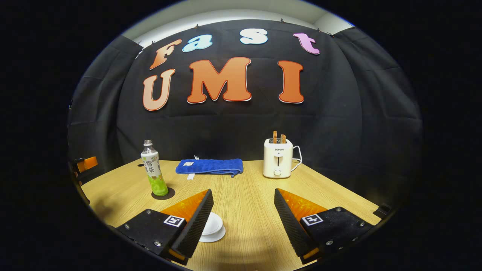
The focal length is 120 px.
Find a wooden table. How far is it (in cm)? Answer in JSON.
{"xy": [248, 210], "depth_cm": 32.3}
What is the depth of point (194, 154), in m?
0.833
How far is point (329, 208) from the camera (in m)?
0.257
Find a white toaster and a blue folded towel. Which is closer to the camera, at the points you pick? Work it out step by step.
White toaster: pixel (277, 158), depth: about 54.4 cm
Blue folded towel: pixel (209, 165), depth: about 67.4 cm
Depths: 54.4 < 67.4
Answer: white toaster
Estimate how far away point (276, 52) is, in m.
0.696
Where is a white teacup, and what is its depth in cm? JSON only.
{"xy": [214, 227], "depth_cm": 18.3}
